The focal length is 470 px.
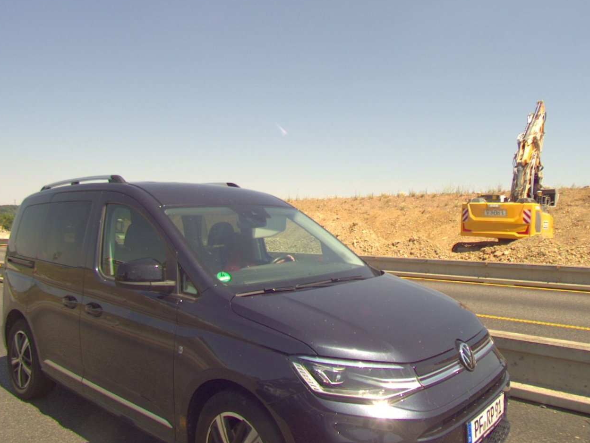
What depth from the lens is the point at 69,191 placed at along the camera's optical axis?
175 inches

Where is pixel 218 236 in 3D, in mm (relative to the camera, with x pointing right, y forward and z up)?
(-753, 4618, -145)

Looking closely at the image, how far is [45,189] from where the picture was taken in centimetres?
462

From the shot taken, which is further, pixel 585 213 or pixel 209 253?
pixel 585 213

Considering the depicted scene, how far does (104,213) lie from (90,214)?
4.4 inches

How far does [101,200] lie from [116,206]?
181mm

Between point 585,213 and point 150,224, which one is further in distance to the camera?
point 585,213

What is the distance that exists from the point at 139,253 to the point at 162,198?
63cm

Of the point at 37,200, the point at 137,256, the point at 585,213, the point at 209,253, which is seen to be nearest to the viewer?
the point at 37,200

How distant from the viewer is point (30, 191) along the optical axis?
4387 millimetres

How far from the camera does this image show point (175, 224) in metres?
4.79

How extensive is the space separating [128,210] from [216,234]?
2.78ft

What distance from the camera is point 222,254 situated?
436cm

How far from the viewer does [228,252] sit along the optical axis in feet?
14.9

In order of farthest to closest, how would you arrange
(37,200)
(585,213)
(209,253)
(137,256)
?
(585,213) → (137,256) → (209,253) → (37,200)

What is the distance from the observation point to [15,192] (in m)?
4.58

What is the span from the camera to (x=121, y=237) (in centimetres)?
485

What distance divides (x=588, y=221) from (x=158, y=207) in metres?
35.8

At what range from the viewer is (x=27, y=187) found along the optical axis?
4643 mm

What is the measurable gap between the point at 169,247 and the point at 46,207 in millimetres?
1578

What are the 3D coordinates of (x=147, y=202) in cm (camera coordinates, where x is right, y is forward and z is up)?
(-144, 461, 18)

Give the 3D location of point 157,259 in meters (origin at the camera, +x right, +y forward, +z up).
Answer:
(-1.49, 5.09, -0.40)

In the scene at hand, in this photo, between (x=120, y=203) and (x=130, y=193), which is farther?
(x=130, y=193)
